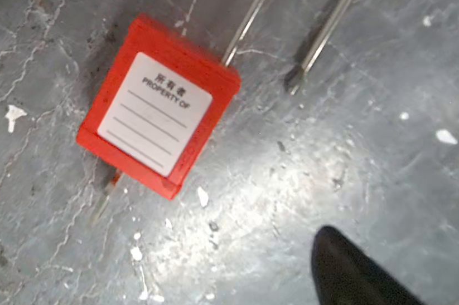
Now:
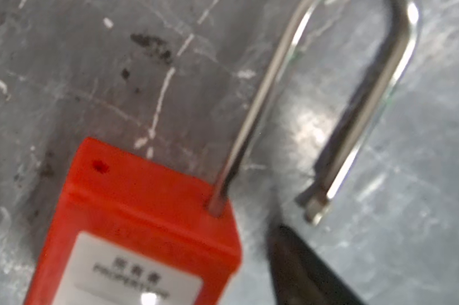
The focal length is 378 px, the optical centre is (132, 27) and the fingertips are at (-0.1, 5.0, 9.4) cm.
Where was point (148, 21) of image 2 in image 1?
out of view
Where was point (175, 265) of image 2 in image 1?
[197, 83]
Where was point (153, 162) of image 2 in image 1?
[185, 38]
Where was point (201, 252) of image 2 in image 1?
[215, 76]
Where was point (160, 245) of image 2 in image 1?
[189, 67]
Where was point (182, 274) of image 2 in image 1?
[200, 90]
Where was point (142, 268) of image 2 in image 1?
[174, 83]
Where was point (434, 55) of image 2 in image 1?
out of view
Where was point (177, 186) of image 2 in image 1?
[201, 51]
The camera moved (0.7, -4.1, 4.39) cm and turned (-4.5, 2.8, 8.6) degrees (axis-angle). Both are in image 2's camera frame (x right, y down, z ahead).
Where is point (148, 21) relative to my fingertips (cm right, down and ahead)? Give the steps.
In image 1: out of view, so can't triangulate
Estimated depth ≈ 8.6 cm
Right of the camera = (x - centre x) × depth / focal length = (148 - 132) × 8.6 / 378 = 0.4 cm
Down from the camera = (y - centre y) × depth / focal length = (21 - 27) × 8.6 / 378 = -0.1 cm
Offset = (right, down, depth) - fingertips = (0.4, -0.1, 8.6) - (-0.1, 5.0, 9.4) = (0.5, -5.1, -0.8) cm
Is that point where the fingertips would close? no
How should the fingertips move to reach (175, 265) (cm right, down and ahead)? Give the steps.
In image 1: (197, 83)
Lens distortion: small
With the camera's turn undone = (197, 83) rotated by (4.5, -2.8, -8.6) degrees = (183, 44)
Disparity in y = 44 - 265 = -221 px
Pixels from centre = 44 - 27 = 17 px
Depth = (focal length × move down - pixels from centre × move ahead) / disparity = (378 × (-4.1) - 17 × 4.39) / (-221) = (-1549.8 - 74.63) / (-221) = -1624.43 / (-221) = 7.4 cm
Right of the camera ≈ 0.9 cm
Down from the camera ≈ 4.3 cm
Offset = (right, down, depth) - fingertips = (0.9, 4.3, 7.4) - (-0.1, 5.0, 9.4) = (1.0, -0.7, -2.0) cm
Is that point where the fingertips would close? maybe
